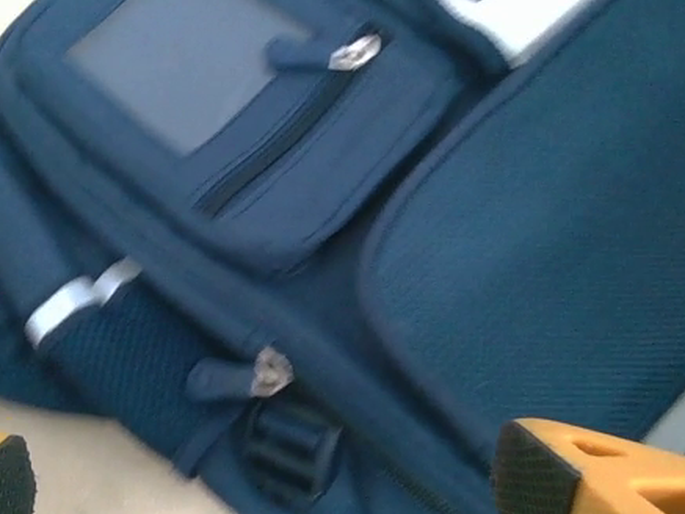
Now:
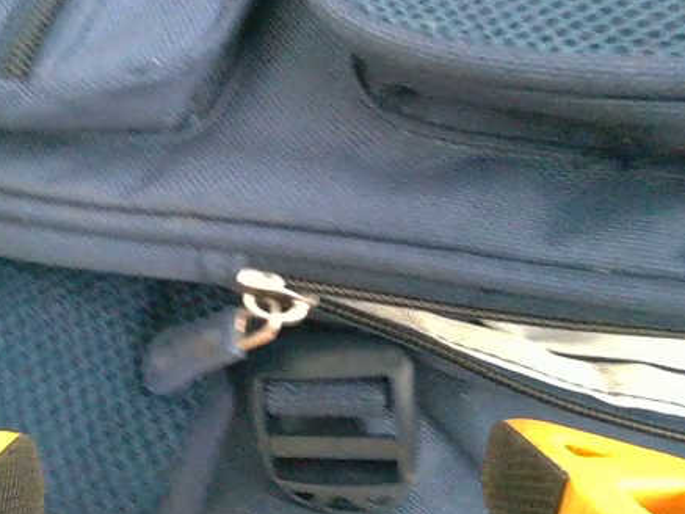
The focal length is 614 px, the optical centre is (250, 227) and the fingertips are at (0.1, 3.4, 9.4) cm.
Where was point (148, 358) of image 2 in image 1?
[197, 375]
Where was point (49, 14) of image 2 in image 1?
[237, 189]
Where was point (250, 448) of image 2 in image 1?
[238, 442]
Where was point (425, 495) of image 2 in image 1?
out of view
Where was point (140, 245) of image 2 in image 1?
[224, 313]
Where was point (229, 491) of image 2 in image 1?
[220, 459]
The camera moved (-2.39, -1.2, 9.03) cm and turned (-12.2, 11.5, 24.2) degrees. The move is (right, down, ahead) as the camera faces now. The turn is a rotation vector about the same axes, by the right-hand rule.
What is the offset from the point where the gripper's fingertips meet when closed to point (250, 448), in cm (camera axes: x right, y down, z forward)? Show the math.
Match in image 1: (238, 442)
Lens distortion: small
With the camera's turn undone = (238, 442) rotated by (12.2, -11.5, -24.2) degrees = (180, 320)
Disparity in y = 320 - 448 = -128 px
Pixels from centre = 320 - 227 = 93 px
Depth = (focal length * move down - pixels from centre * move ahead) / disparity = (614 * (-1.2) - 93 * 9.03) / (-128) = (-736.8 - 839.79) / (-128) = -1576.59 / (-128) = 12.3 cm
Right of the camera = (x - centre x) * depth / focal length = (250 - 250) * 12.3 / 614 = 0.0 cm
Down from the camera = (y - centre y) * depth / focal length = (448 - 227) * 12.3 / 614 = 4.4 cm
From the fingertips = (right, down, depth) - fingertips = (0.0, 4.4, 12.3) - (0.1, 3.4, 9.4) = (-0.1, 1.0, 2.9) cm
Is that point where the fingertips would close? no
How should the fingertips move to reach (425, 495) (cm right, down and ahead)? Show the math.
Match in image 1: out of view, so can't triangulate
Depth ~ 13.0 cm
Right of the camera = (x - centre x) * depth / focal length = (425 - 250) * 13.0 / 614 = 3.7 cm
Down from the camera = (y - centre y) * depth / focal length = (495 - 227) * 13.0 / 614 = 5.7 cm
From the fingertips = (right, down, depth) - fingertips = (3.7, 5.7, 13.0) - (0.1, 3.4, 9.4) = (3.6, 2.3, 3.6) cm
Is that point where the fingertips would close? no
